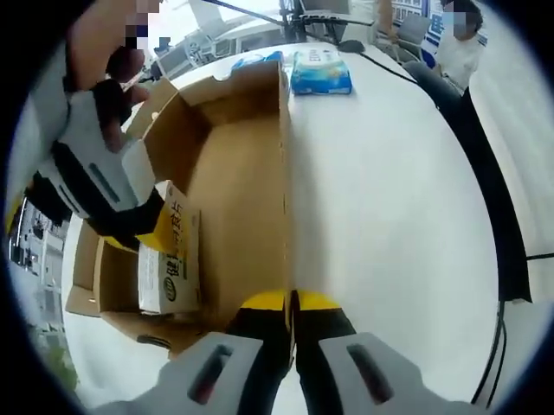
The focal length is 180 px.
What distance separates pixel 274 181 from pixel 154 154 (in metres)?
0.149

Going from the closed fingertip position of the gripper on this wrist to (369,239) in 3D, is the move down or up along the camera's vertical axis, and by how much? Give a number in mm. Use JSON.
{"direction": "up", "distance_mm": 24}

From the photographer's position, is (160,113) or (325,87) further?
(325,87)

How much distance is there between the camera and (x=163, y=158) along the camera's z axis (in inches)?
7.05

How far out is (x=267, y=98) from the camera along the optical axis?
0.224 meters

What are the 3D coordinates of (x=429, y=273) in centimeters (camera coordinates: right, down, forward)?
(13.8, 6.1, 13.0)

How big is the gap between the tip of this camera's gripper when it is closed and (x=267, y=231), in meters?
0.058

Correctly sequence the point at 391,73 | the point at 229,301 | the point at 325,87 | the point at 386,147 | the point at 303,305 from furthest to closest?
the point at 391,73 > the point at 325,87 > the point at 386,147 > the point at 229,301 > the point at 303,305

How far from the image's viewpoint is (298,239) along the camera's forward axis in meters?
0.168

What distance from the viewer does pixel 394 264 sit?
5.59 inches

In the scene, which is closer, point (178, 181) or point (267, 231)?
point (267, 231)

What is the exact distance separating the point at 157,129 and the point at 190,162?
0.072 meters

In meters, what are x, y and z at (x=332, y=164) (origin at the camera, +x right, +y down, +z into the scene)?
(0.050, -0.051, 0.195)

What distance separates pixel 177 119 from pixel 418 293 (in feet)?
1.132

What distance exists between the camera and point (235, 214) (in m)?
0.183

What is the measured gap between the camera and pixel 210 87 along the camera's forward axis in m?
0.194

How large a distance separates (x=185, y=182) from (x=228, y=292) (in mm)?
151

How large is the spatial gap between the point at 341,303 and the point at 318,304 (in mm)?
62

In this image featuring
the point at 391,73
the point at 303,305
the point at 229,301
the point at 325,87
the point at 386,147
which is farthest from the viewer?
the point at 391,73

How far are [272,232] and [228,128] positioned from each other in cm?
17.8

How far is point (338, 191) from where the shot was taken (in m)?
0.181

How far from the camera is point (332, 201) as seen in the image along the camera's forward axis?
17.7 centimetres

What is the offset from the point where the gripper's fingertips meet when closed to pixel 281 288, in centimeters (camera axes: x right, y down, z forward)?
(-0.3, 1.7, 2.4)

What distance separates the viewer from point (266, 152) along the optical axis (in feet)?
0.691

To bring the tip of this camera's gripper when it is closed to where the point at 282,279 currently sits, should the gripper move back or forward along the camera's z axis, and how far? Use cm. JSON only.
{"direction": "forward", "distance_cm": 2.7}

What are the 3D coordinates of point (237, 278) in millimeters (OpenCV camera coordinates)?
(-46, 63, 157)
